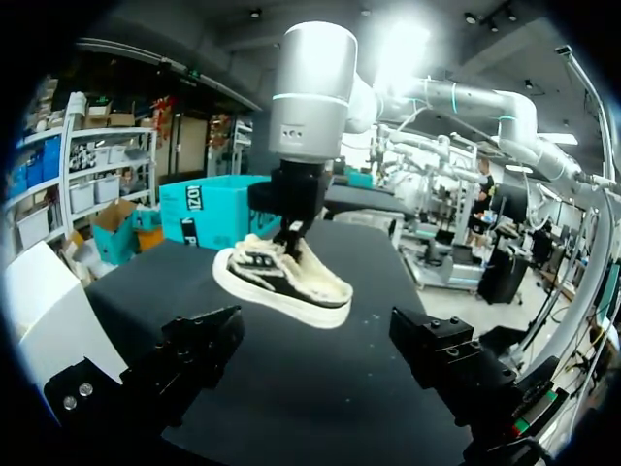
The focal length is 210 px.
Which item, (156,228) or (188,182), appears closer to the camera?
(188,182)

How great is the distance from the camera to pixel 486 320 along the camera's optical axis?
128.8 centimetres

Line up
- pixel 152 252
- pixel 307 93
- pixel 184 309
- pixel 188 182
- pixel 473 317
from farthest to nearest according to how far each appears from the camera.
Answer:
pixel 473 317
pixel 188 182
pixel 152 252
pixel 184 309
pixel 307 93

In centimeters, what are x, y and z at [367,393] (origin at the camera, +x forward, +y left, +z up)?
(18.0, -5.4, -17.3)

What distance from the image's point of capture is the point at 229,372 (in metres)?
0.186

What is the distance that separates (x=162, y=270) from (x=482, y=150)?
756.9 cm

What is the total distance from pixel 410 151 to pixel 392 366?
237.3 cm

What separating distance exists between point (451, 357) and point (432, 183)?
398.8cm

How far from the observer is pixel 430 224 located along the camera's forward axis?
10.034 ft

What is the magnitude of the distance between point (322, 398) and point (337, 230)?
60.3cm

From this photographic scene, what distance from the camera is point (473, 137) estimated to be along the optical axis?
14.559ft

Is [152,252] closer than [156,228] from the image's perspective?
Yes

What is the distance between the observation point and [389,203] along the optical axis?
1.622 meters

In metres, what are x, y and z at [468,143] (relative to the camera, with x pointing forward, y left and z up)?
(1.608, -1.615, 1.059)

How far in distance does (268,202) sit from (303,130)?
0.115m

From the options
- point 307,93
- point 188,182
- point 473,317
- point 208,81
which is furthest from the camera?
point 208,81

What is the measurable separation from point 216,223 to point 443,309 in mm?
1808

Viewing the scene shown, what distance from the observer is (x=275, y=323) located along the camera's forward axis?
27.9 centimetres

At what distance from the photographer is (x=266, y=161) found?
6.008ft

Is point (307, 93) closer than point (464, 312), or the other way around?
point (307, 93)

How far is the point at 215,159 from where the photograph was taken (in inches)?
137.57

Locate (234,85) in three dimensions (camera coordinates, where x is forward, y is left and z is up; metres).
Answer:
(3.245, 1.865, 3.382)

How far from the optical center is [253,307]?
0.305 meters
